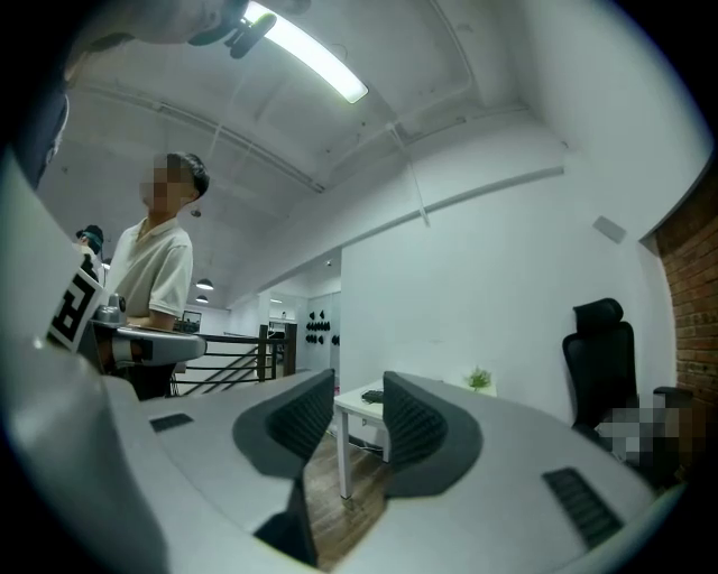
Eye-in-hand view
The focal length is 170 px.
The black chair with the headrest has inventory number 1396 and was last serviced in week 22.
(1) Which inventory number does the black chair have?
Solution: 1396
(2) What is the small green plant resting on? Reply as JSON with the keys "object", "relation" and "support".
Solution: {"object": "green plant", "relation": "on", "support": "white table"}
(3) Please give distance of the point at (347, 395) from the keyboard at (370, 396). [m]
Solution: 0.17
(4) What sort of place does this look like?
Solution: An indoor office or workshop
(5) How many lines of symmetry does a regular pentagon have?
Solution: A regular pentagon has five lines of symmetry.
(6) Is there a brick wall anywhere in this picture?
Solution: Yes, on the right.
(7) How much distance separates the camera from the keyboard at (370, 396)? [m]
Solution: 0.79
